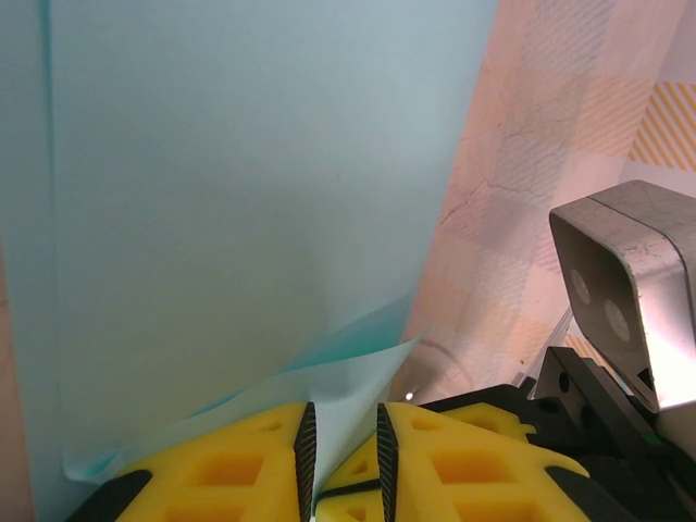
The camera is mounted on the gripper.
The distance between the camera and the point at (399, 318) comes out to 12.6 centimeters.
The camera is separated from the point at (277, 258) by 7.5 centimeters.
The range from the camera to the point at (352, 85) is 7.4 centimeters.
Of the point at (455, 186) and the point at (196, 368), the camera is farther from the point at (455, 186).
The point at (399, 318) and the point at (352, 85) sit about 7.2 centimeters from each other.
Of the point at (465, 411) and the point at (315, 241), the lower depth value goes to the point at (315, 241).
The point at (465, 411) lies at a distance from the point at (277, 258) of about 9.0 centimeters.
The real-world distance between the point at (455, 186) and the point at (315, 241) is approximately 6.0 centimeters.
